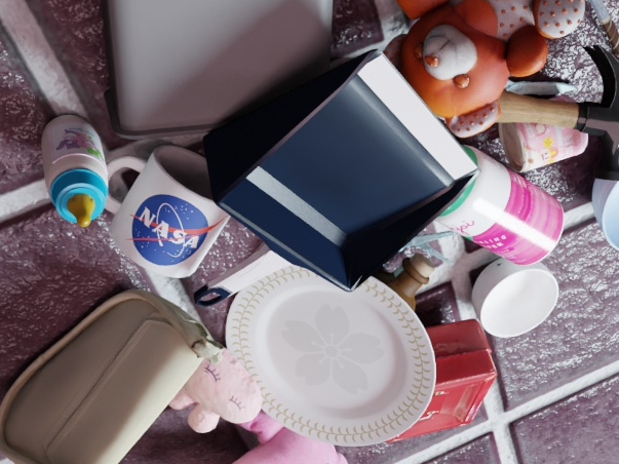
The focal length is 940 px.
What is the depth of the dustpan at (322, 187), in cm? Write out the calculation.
Opposite edges: (244, 227), (411, 85)
Real size ≈ 20.0 cm
Size in pixels = √((411 - 244)² + (227 - 85)²) = 219 px
Depth = focal length · real size / size in pixels = 940 · 20.0 / 219 = 85.8 cm
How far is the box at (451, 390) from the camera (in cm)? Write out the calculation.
Opposite edges: (476, 320), (390, 441)
Real size ≈ 18.0 cm
Size in pixels = √((476 - 390)² + (441 - 320)²) = 148 px
Depth = focal length · real size / size in pixels = 940 · 18.0 / 148 = 114.3 cm
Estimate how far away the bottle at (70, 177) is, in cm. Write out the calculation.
Opposite edges: (68, 113), (82, 227)
Real size ≈ 9.7 cm
Size in pixels = √((82 - 68)² + (227 - 113)²) = 115 px
Depth = focal length · real size / size in pixels = 940 · 9.7 / 115 = 79.3 cm
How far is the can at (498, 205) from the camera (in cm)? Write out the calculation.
Opposite edges: (451, 202), (555, 247)
Real size ≈ 12.3 cm
Size in pixels = √((555 - 451)² + (247 - 202)²) = 113 px
Depth = focal length · real size / size in pixels = 940 · 12.3 / 113 = 102.3 cm
